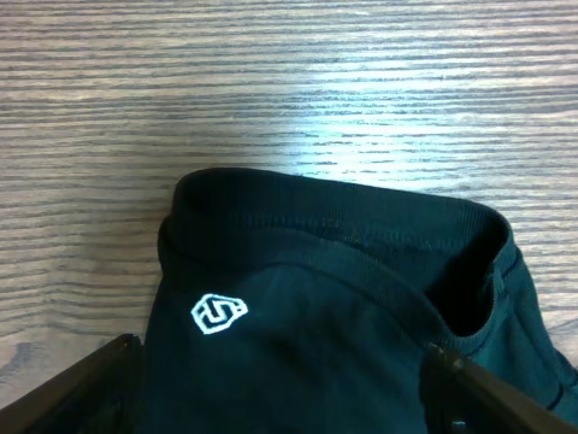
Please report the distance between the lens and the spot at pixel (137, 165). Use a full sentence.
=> The z-distance from the camera to the spot at pixel (137, 165) is 145 mm.
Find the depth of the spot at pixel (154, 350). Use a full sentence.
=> Along the camera's viewing axis, the spot at pixel (154, 350) is 144 mm out.
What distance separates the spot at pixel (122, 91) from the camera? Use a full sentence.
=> In camera coordinates, the spot at pixel (122, 91) has a depth of 143 mm.
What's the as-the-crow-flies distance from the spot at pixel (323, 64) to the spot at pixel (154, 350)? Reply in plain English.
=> Straight-line distance, the spot at pixel (323, 64) to the spot at pixel (154, 350): 124 mm.
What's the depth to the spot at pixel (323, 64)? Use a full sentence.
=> Looking through the camera, the spot at pixel (323, 64) is about 148 mm away.
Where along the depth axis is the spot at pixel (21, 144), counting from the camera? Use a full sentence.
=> The distance from the camera to the spot at pixel (21, 144) comes out to 142 mm.
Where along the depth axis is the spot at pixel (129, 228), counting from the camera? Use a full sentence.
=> From where the picture was taken, the spot at pixel (129, 228) is about 146 mm away.
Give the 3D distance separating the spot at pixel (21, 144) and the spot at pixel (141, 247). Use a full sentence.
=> The segment joining the spot at pixel (21, 144) and the spot at pixel (141, 247) has a length of 58 mm.
